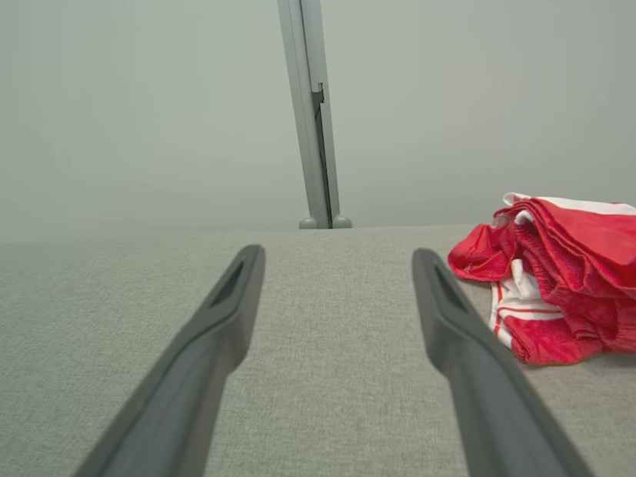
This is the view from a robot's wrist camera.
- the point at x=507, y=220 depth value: 323 millimeters.
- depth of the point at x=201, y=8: 627 millimeters.
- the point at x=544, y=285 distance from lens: 259 millimeters.
